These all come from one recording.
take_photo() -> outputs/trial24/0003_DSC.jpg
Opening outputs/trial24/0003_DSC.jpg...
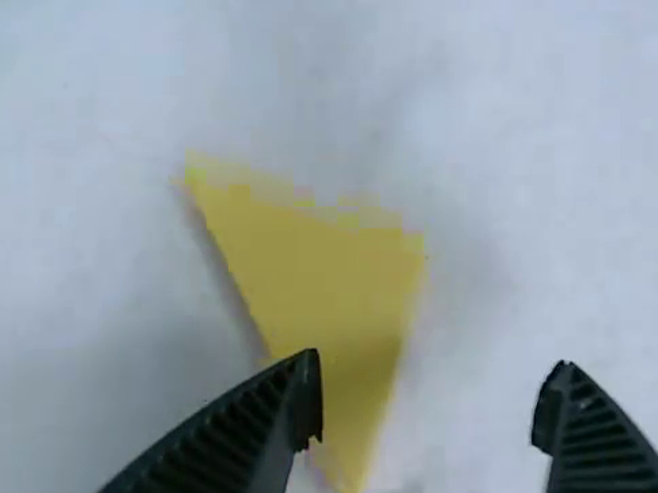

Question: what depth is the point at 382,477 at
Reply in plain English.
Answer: The distance between the lens and the point at 382,477 is 14.8 cm.

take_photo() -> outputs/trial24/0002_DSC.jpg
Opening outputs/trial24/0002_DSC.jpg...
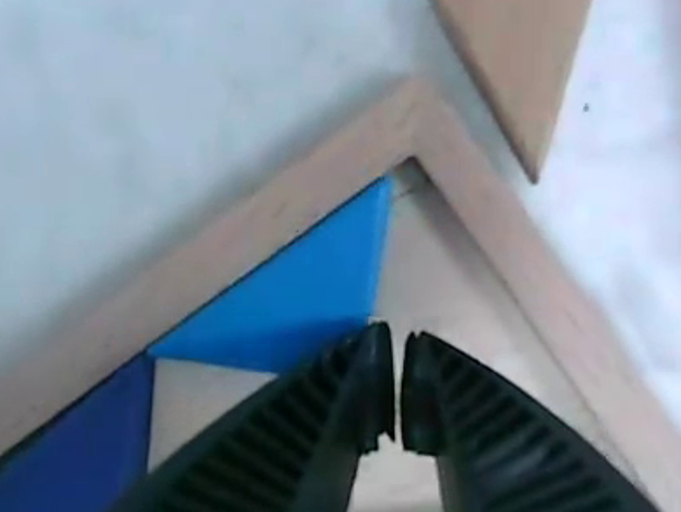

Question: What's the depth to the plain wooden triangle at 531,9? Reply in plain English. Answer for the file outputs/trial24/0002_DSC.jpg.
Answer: The distance between the camera and the plain wooden triangle at 531,9 comes out to 11.5 cm.

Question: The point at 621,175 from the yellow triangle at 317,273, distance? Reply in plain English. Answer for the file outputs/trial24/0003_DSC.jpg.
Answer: The real-world distance between the point at 621,175 and the yellow triangle at 317,273 is approximately 8.5 cm.

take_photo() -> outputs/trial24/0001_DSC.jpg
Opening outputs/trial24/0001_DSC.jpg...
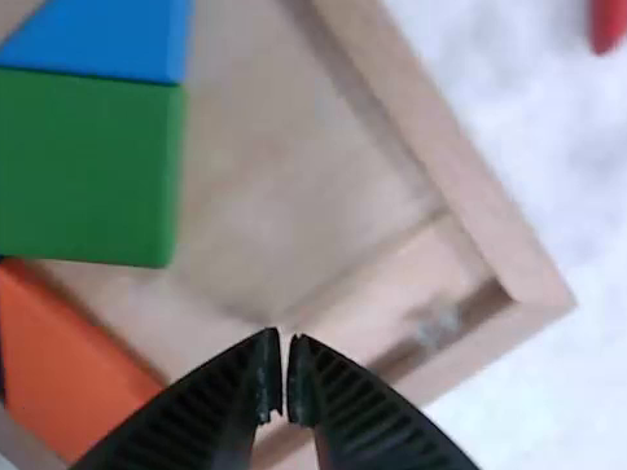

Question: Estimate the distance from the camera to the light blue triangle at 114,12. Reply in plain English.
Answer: The distance between the camera and the light blue triangle at 114,12 comes out to 10.5 cm.

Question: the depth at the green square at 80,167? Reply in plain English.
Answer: Relative to the camera, the green square at 80,167 sits at a depth of 11.2 cm.

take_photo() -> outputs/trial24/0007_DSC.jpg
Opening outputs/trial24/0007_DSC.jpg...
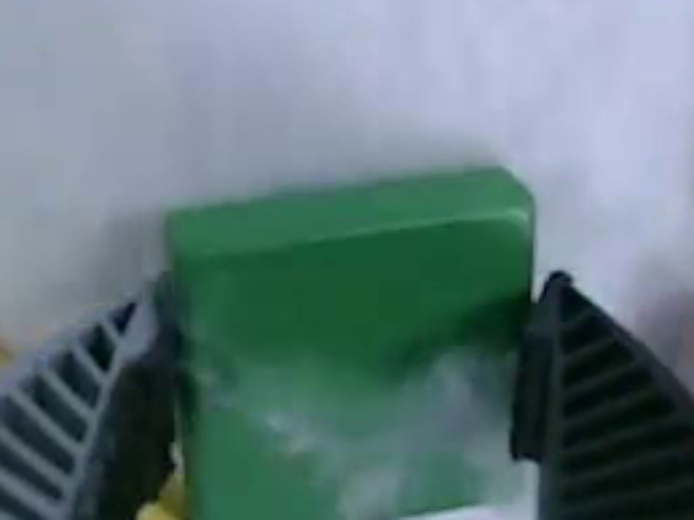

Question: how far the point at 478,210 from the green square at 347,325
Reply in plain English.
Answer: Taking depth into account, the point at 478,210 and the green square at 347,325 are 1.7 cm apart.

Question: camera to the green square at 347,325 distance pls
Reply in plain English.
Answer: The z-distance from the camera to the green square at 347,325 is 11.6 cm.

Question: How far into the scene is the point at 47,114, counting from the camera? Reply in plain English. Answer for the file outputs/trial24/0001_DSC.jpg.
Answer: The range from the camera to the point at 47,114 is 10.9 cm.

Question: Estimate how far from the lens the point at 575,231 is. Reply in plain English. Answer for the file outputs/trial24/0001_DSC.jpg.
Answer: Relative to the camera, the point at 575,231 sits at a depth of 12.4 cm.

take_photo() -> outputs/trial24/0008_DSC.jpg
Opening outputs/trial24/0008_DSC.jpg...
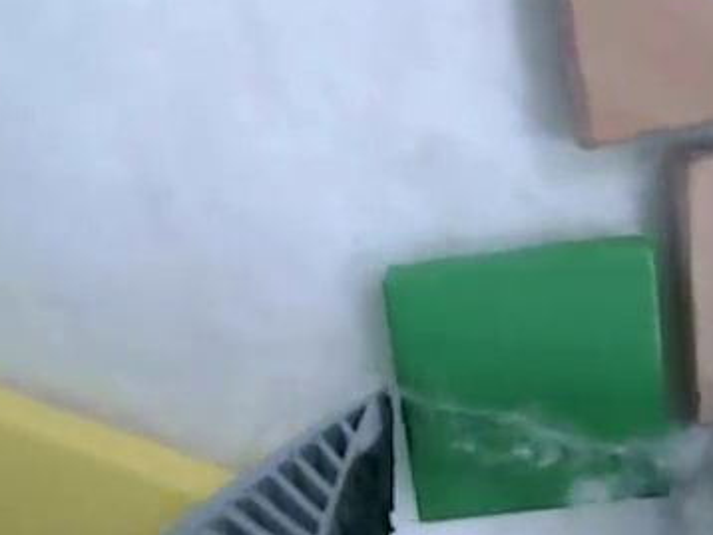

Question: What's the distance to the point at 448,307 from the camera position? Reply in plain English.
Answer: In camera coordinates, the point at 448,307 has a depth of 11.6 cm.

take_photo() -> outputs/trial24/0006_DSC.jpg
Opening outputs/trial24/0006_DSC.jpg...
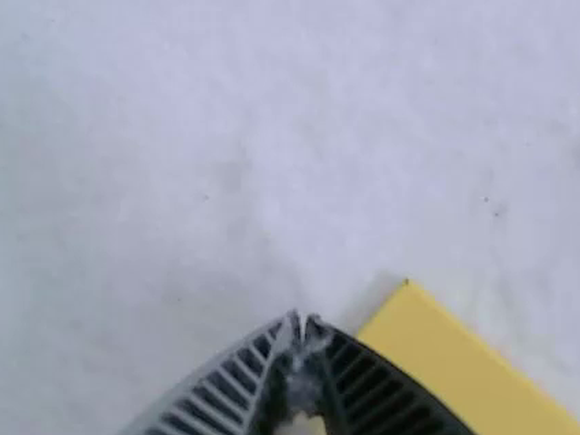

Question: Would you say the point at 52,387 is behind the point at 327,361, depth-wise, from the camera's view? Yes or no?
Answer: Yes.

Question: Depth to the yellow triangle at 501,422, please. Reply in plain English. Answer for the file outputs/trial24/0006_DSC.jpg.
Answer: The depth of the yellow triangle at 501,422 is 13.1 cm.

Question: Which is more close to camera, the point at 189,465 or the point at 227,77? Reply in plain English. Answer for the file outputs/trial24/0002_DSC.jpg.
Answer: Depth-wise, of the point at 189,465 and the point at 227,77, the nearer is the point at 189,465.

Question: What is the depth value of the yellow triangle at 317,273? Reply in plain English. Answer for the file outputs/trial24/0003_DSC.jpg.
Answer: The yellow triangle at 317,273 appears at a camera distance of 15.8 cm.

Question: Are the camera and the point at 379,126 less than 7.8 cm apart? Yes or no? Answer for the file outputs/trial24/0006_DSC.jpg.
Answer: No.

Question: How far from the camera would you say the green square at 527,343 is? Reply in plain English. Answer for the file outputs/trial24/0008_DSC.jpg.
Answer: The depth at the green square at 527,343 is 11.4 cm.

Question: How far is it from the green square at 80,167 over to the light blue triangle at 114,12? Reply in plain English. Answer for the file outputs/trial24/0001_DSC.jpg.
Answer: The estimated distance from the light blue triangle at 114,12 to the green square at 80,167 is 2.9 cm.

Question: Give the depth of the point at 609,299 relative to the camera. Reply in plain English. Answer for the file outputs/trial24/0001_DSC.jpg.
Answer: The camera sees the point at 609,299 at a depth of 12.9 cm.

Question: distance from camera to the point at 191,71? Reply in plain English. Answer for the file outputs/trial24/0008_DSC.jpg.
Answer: In camera coordinates, the point at 191,71 has a depth of 11.9 cm.

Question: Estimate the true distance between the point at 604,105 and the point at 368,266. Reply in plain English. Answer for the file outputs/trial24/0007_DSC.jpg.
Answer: The distance from the point at 604,105 to the point at 368,266 is 2.9 cm.

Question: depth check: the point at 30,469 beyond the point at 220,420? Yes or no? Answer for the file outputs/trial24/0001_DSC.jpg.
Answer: Yes.

